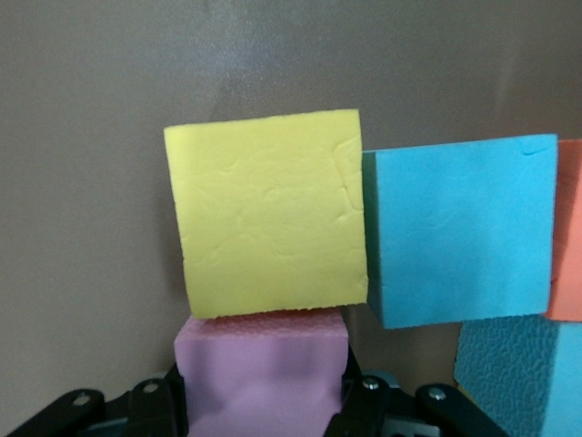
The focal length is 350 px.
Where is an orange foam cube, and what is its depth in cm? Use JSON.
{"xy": [568, 237], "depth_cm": 11.5}
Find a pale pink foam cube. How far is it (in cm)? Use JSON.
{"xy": [262, 370], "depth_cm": 11.4}
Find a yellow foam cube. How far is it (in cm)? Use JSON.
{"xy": [268, 214], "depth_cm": 10.6}
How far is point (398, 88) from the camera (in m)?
0.16
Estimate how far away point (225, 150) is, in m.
0.10
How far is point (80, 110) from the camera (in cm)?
15.8
